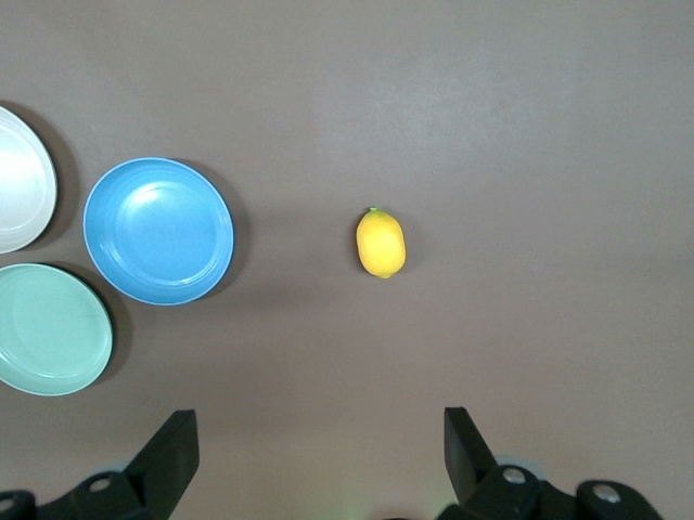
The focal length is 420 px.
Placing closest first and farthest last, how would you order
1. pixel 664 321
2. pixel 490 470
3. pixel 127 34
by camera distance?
1. pixel 490 470
2. pixel 127 34
3. pixel 664 321

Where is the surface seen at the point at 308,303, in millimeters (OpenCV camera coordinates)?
(-59, 61, 603)

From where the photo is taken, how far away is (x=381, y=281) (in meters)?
0.594

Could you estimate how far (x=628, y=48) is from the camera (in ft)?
1.703

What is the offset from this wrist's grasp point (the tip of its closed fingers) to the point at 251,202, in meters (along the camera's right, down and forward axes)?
(-0.123, -0.141, 0.406)

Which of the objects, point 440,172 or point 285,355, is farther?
point 285,355

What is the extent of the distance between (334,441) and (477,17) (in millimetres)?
628

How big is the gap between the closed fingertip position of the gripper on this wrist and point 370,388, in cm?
49.0

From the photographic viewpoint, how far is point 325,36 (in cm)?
52.0

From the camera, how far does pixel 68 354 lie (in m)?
0.618

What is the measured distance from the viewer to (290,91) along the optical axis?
21.12 inches

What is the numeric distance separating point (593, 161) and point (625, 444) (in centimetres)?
44.5

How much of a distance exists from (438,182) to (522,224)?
0.130 meters

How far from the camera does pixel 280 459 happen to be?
665mm

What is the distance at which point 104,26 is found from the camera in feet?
1.710

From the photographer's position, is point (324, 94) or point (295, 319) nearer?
point (324, 94)

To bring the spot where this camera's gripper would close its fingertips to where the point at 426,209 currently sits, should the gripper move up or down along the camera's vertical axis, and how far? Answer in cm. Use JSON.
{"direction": "up", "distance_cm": 13.0}

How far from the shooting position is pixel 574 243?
57.8 cm

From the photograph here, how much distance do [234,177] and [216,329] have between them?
22.4 cm

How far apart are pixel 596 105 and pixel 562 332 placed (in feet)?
1.027

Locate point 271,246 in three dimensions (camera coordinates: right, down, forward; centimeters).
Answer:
(-10.8, -2.1, 58.4)

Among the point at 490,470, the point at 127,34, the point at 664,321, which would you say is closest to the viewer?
the point at 490,470

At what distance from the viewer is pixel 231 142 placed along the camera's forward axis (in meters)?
0.552

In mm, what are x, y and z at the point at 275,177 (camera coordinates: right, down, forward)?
(-99, -113, 562)

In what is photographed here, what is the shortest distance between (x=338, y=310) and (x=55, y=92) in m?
0.472

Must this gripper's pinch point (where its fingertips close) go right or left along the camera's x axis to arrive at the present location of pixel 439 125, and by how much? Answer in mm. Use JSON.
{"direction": "right", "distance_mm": 128}

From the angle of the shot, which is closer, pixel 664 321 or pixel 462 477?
pixel 462 477
